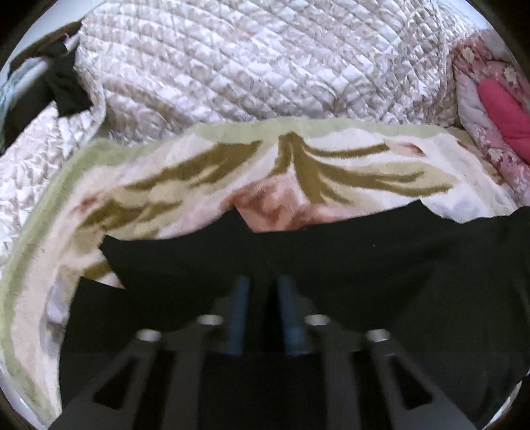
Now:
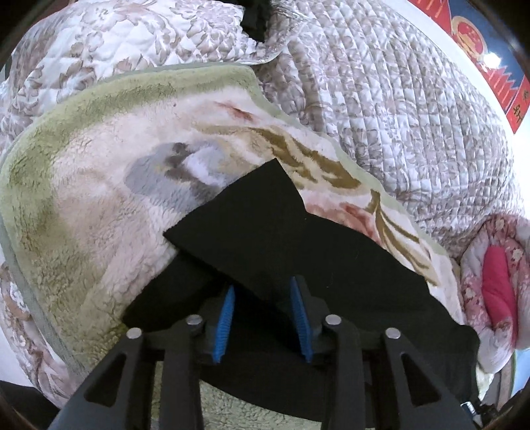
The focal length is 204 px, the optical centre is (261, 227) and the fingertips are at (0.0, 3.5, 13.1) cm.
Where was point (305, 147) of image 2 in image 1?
[145, 179]
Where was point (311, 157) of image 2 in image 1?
[161, 182]
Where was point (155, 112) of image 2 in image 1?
[34, 271]
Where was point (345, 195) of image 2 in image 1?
[233, 181]
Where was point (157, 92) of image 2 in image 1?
[25, 257]
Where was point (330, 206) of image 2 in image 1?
[206, 218]
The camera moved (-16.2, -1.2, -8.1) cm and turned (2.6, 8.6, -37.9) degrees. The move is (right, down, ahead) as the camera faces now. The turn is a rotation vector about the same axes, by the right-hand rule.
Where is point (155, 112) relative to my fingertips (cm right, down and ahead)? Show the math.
In image 1: (34, 271)
Lens distortion: too large to triangulate
Estimated depth ≈ 16.2 cm
Right of the camera ≈ -10.8 cm
Down from the camera ≈ -11.6 cm
From the fingertips = (right, down, depth) − fingertips = (-10.8, -11.6, 16.2) − (0.0, 3.5, 13.1) = (-10.8, -15.1, 3.1) cm
Would closing now pinch that exact spot? no
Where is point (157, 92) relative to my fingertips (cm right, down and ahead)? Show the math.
In image 1: (25, 257)
Lens distortion: too large to triangulate
Estimated depth ≈ 15.6 cm
Right of the camera ≈ -10.8 cm
Down from the camera ≈ -14.0 cm
From the fingertips = (right, down, depth) − fingertips = (-10.8, -14.0, 15.6) − (0.0, 3.5, 13.1) = (-10.8, -17.5, 2.5) cm
Would closing now pinch that exact spot? no
